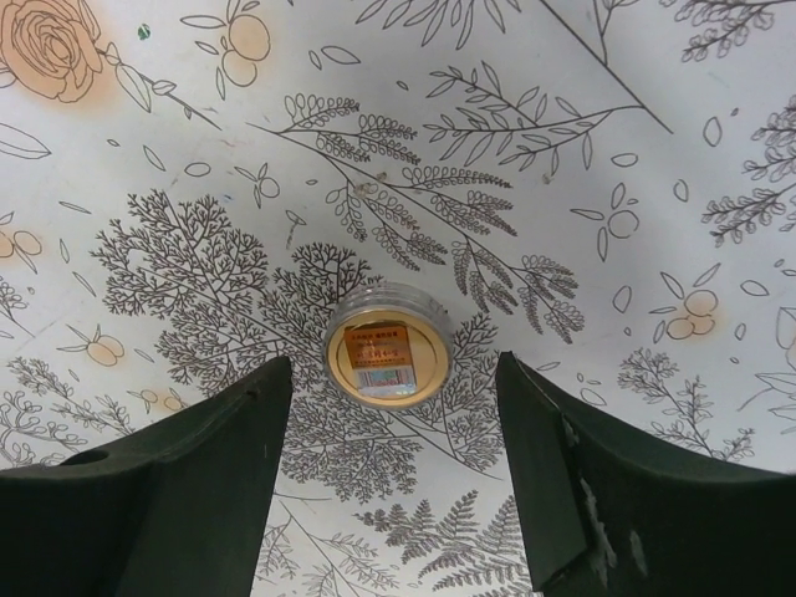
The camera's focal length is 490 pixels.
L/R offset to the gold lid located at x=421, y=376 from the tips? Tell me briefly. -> Should be 8 millimeters to the right.
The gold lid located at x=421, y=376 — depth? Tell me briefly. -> Approximately 147 millimeters.
